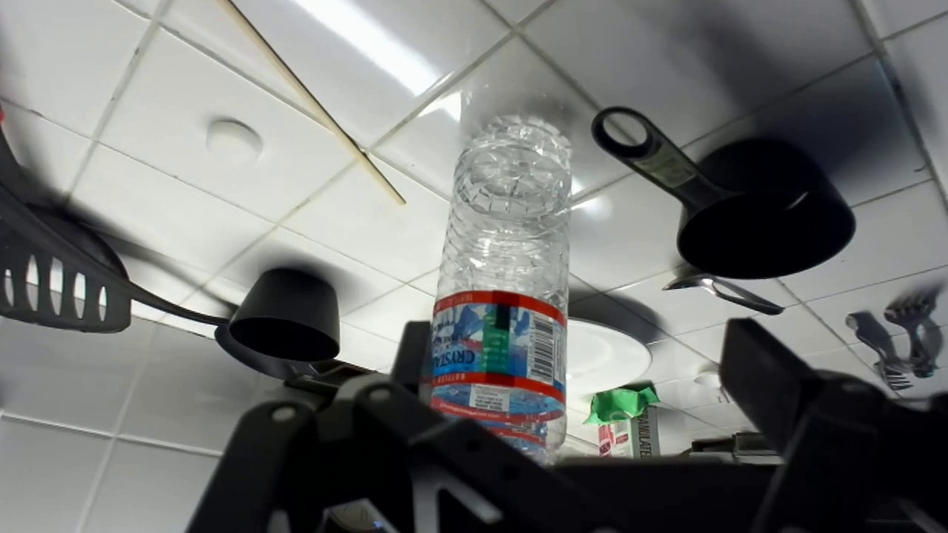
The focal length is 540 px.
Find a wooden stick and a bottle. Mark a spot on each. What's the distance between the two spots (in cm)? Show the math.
Wooden stick: at (317, 109), depth ≈ 27.7 cm
Bottle: at (498, 324), depth ≈ 22.2 cm
Gap in the image plane ≈ 13.8 cm
Depth gap = 27.7 − 22.2 = 5.5 cm
Distance = √(gap in the image plane² + depth gap²) = √(13.8² + 5.5²) = 14.9 cm
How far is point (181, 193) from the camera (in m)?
0.35
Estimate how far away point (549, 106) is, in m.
0.27
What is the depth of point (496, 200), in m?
0.25
